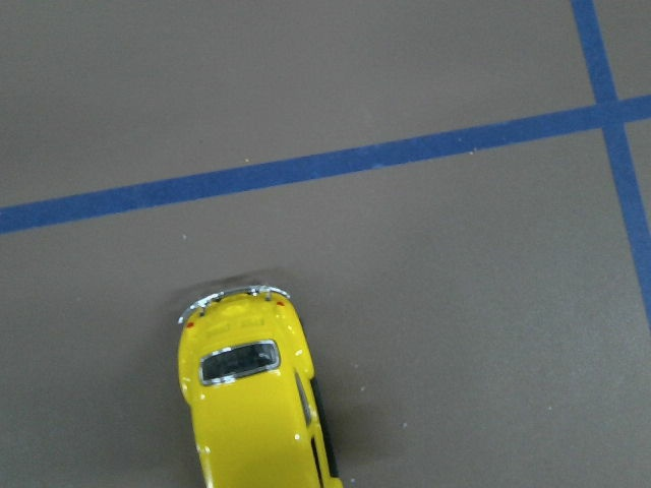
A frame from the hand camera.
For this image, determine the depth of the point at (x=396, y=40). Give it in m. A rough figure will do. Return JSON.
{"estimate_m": 0.19}
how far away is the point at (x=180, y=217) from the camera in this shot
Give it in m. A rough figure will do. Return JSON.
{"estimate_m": 0.19}
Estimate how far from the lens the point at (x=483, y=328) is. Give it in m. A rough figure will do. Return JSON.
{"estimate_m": 0.19}
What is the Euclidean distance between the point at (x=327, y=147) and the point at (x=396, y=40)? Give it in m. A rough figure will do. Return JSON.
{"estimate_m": 0.05}
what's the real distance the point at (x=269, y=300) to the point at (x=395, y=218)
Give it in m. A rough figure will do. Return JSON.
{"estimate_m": 0.06}
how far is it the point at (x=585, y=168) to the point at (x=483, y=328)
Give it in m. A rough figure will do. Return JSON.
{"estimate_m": 0.08}
